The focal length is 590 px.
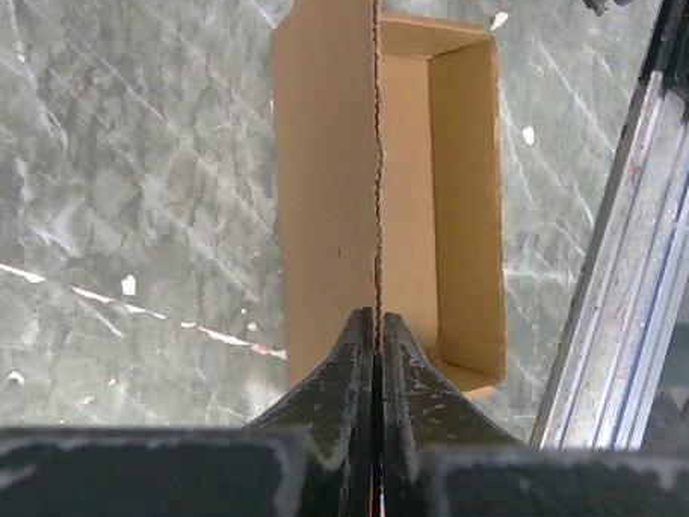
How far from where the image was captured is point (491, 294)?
302 mm

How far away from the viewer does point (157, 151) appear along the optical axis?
0.277 meters

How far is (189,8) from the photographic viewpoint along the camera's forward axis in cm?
28.0

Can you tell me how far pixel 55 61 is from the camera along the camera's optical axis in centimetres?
25.9

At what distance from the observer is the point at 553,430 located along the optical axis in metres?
0.375

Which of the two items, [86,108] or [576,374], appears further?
[576,374]

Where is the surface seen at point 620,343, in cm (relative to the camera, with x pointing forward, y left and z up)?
(39.3, -18.9, -5.9)

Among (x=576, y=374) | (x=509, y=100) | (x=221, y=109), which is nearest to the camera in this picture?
(x=221, y=109)

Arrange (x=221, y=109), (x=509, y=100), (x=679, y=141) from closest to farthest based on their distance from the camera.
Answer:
(x=221, y=109) → (x=509, y=100) → (x=679, y=141)

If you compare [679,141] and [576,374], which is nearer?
[576,374]

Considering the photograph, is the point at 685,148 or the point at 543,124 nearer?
the point at 543,124

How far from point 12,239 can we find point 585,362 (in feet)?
1.091

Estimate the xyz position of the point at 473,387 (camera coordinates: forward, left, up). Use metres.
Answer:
(0.301, -0.066, -0.066)

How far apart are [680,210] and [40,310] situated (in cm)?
40.8

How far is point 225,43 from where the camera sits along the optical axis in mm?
286

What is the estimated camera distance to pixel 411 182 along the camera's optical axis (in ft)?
1.071

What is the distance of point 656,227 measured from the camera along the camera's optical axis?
0.404 metres

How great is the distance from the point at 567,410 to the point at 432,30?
0.253 m

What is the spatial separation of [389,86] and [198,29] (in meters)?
0.101

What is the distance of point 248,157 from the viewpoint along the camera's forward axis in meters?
0.293

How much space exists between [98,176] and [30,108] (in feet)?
0.124

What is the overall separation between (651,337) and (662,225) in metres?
0.080

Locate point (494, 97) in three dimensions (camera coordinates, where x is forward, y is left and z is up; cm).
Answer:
(28.7, -7.4, 7.9)
